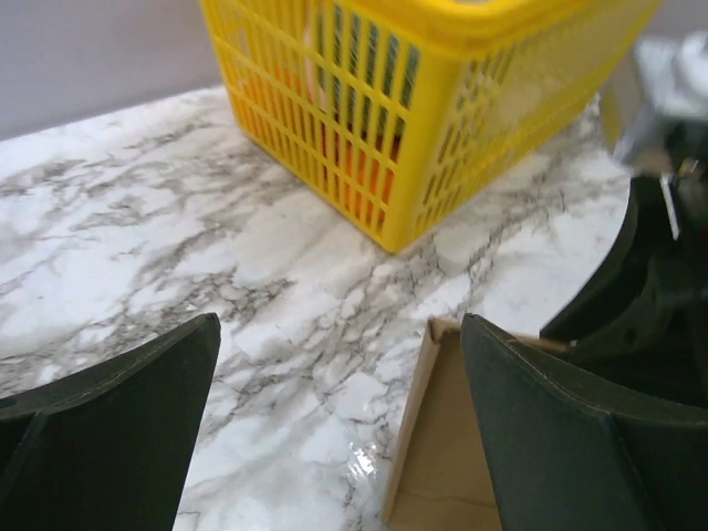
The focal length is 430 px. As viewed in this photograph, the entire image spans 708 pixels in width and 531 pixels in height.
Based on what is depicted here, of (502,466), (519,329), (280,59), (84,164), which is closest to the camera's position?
(502,466)

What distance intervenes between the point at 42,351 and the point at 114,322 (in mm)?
54

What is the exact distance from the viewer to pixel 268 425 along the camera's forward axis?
0.32 meters

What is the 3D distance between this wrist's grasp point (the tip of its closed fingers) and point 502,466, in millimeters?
66

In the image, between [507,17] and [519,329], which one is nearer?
[507,17]

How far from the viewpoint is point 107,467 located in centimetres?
8.5

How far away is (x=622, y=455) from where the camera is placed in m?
0.06

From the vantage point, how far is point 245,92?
0.43 m

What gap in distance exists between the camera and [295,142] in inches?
16.21

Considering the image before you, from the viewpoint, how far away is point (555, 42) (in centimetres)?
31.4

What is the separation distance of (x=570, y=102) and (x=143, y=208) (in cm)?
47.7

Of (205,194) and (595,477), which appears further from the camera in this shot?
(205,194)

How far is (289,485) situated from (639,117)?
28.6 cm

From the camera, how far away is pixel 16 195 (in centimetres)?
42.5

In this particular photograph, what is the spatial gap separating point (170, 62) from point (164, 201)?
0.21m

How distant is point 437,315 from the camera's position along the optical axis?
386 millimetres

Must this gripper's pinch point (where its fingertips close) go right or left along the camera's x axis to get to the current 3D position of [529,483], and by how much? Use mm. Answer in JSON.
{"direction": "right", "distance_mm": 44}

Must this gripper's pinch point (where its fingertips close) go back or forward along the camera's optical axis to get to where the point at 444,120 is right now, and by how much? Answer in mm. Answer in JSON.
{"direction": "forward", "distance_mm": 121}

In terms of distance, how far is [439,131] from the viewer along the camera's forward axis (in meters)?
0.28

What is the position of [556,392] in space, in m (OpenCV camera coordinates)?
(0.038, 0.023, 0.082)

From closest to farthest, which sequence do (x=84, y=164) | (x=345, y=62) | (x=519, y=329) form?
(x=345, y=62), (x=519, y=329), (x=84, y=164)

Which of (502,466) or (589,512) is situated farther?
(502,466)

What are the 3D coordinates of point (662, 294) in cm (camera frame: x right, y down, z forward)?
(10.9, 0.9, 15.3)

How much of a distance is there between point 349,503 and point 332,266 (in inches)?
7.89

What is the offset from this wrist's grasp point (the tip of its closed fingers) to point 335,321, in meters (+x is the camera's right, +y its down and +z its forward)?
(-0.012, 0.025, 0.224)

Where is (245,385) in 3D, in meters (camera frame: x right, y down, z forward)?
(-0.086, 0.088, 0.333)

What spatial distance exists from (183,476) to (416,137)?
23.6cm
